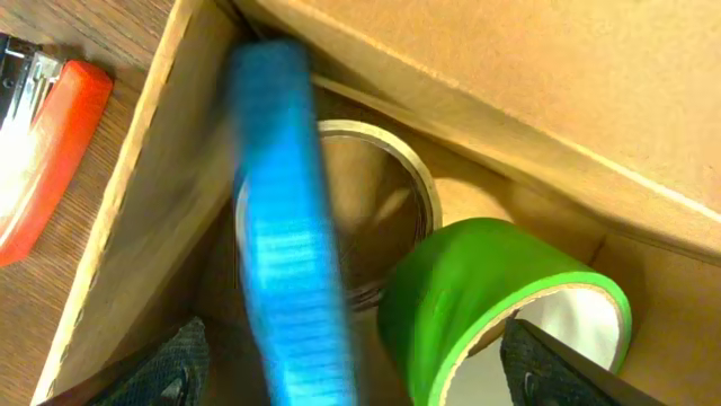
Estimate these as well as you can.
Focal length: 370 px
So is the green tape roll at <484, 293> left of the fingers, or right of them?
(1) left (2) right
2
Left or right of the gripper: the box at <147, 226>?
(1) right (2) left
2
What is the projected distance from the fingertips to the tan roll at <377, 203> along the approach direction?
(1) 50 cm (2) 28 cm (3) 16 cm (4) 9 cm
4
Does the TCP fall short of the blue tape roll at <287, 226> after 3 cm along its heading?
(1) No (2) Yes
1
